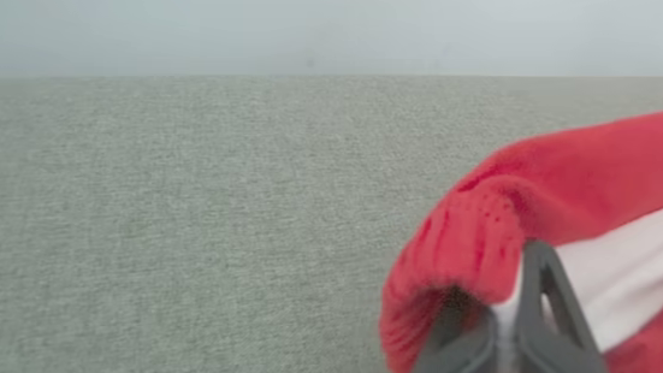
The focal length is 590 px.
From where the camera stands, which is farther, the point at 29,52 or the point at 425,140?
the point at 29,52

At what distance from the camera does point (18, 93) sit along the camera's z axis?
11.70 inches

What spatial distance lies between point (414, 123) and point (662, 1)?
336 millimetres

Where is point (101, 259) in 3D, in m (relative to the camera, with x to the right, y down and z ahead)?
(-0.068, 0.023, 0.205)

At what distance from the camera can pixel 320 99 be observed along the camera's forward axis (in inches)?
11.88

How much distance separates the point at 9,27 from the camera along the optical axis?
42.9 cm

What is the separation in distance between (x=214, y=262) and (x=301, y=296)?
31 mm

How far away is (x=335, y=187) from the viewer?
0.785ft

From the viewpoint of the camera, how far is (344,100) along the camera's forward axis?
0.303 m

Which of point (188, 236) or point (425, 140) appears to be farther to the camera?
point (425, 140)

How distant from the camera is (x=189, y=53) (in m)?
0.456

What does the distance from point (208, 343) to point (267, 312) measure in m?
0.019

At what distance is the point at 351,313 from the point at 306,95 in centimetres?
14.6

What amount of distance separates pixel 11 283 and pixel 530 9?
40.3 cm

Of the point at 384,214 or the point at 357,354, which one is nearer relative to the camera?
the point at 357,354

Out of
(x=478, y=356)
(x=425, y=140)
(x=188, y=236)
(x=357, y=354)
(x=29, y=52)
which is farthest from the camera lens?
(x=29, y=52)

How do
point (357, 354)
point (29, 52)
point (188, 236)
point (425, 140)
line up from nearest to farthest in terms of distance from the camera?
point (357, 354)
point (188, 236)
point (425, 140)
point (29, 52)

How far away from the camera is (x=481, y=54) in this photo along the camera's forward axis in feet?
1.588

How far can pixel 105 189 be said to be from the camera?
23.2 centimetres

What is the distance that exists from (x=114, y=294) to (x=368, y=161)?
0.108 m

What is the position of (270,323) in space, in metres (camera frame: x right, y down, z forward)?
(-0.017, 0.041, 0.185)

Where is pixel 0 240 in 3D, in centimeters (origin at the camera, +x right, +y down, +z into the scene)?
(-9.9, 1.7, 21.1)

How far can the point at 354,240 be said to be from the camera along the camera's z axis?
215mm
